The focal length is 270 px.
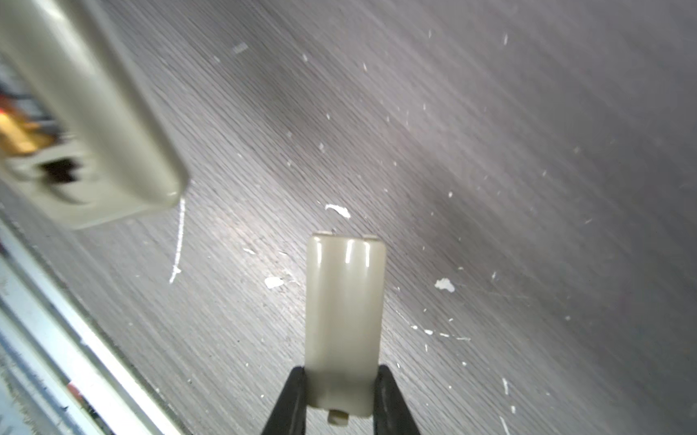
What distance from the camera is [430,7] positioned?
0.16m

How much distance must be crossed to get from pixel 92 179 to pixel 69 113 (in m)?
0.02

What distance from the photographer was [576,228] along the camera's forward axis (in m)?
0.15

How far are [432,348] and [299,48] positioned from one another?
0.19 metres

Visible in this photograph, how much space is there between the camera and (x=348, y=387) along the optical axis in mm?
85

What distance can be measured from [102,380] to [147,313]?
2.42 inches

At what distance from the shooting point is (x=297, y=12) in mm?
167

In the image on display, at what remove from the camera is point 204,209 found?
0.18m

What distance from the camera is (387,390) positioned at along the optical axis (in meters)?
0.08

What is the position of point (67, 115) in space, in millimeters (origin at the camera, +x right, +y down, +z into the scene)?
(-67, -23, 63)

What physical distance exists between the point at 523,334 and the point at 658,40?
0.522 ft

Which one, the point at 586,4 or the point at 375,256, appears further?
the point at 586,4

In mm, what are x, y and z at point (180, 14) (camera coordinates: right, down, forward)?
(-108, -122, 175)

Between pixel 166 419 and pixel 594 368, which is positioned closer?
pixel 594 368

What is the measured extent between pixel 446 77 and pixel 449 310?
4.98 inches

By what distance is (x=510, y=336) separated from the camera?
16.0 cm

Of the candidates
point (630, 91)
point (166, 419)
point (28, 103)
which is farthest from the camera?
point (166, 419)

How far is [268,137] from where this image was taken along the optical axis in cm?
17.1

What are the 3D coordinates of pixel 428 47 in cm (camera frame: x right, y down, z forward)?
(4.5, -9.1, 16.0)

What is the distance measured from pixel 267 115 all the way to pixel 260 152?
22 mm

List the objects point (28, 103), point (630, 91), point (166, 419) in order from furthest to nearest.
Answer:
point (166, 419) > point (630, 91) > point (28, 103)

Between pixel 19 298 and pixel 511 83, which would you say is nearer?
pixel 511 83

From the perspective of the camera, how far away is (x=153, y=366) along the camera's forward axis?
186mm
